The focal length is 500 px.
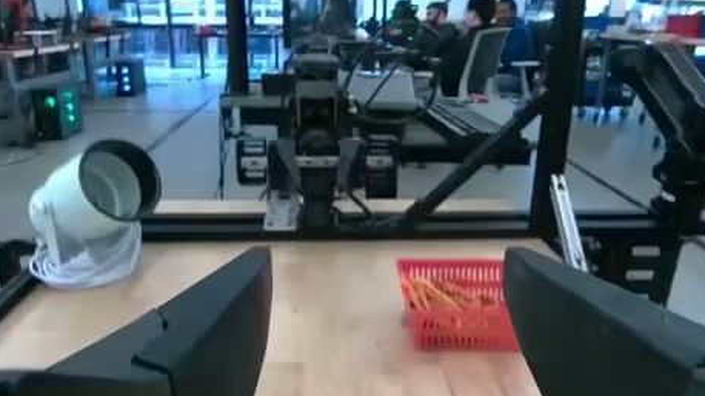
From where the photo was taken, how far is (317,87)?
57.7 cm

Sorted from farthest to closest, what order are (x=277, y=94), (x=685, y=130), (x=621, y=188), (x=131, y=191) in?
(x=621, y=188) > (x=277, y=94) > (x=685, y=130) > (x=131, y=191)

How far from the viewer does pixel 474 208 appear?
0.926 metres

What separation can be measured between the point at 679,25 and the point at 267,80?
4467 mm

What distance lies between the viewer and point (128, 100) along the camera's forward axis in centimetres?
539.8

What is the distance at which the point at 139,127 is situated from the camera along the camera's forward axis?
4811mm

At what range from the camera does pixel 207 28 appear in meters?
4.917

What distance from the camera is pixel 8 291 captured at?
1.995 ft

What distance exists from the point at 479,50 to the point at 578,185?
3.993 feet

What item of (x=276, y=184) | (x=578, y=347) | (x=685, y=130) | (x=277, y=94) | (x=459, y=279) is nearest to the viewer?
(x=578, y=347)

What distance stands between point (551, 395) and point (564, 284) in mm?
20

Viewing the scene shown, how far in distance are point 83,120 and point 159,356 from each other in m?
5.787

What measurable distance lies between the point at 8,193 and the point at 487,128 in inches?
147.30

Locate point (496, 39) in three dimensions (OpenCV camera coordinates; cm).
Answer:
(95.7, -105.9, 329.2)

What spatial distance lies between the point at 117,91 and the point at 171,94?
2.110ft

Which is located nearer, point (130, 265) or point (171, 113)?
point (130, 265)

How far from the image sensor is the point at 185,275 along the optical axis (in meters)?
0.689

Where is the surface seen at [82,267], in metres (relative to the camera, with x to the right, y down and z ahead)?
(-0.356, 0.091, 0.650)

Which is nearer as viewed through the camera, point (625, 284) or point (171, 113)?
point (625, 284)

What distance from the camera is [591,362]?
77 mm

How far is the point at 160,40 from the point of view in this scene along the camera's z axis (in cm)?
514.0

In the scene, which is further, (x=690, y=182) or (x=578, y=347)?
(x=690, y=182)

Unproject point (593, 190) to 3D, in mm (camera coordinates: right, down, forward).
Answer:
(1663, -56, 3462)
